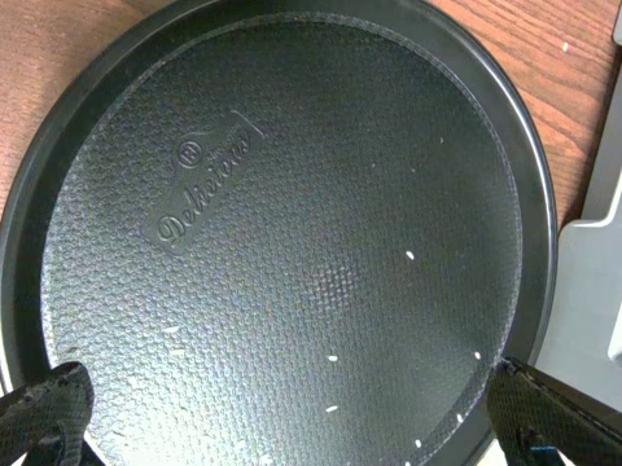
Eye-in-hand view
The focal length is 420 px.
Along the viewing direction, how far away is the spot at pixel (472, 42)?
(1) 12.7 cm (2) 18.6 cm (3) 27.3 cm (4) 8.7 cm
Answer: (3)
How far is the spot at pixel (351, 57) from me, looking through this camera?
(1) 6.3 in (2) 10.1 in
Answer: (2)
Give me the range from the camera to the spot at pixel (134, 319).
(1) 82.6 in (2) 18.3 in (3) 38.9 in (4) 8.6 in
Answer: (4)
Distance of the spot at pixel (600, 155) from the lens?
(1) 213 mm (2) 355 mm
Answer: (2)
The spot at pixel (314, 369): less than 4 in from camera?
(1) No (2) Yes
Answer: (1)
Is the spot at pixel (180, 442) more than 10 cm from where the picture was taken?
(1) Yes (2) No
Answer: (1)
